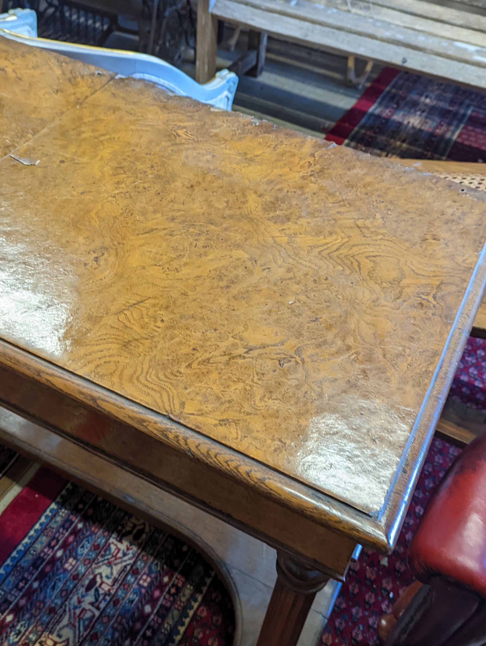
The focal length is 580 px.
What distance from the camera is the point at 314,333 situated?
742 mm

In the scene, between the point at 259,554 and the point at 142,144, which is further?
the point at 259,554

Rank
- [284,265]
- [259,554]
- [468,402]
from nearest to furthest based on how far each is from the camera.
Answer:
[284,265] < [259,554] < [468,402]

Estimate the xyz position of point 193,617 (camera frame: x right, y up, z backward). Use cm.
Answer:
(-11, -62, -122)

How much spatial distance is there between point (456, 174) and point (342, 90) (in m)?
1.54

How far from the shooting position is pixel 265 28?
219 centimetres

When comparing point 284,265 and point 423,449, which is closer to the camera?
point 423,449

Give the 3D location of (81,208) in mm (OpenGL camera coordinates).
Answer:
(-245, 174, -882)

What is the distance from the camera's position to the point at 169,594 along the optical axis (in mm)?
1249

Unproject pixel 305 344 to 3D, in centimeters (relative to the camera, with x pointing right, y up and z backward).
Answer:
(8, -3, -73)

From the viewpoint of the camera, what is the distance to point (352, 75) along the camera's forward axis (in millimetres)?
2915

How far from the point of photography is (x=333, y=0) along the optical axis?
234 cm

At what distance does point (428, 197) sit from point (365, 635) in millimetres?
905

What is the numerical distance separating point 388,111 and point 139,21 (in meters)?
1.26

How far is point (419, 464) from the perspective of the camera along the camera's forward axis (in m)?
0.63

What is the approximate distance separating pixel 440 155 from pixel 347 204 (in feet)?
5.95

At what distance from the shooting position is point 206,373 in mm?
686

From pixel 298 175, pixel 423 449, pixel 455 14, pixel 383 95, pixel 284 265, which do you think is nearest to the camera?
pixel 423 449

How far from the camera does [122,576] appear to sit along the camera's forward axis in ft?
4.16

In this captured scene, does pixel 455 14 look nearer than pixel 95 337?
No

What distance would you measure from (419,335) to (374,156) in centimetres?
46

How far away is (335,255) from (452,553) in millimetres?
419

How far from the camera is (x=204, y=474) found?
2.32 ft
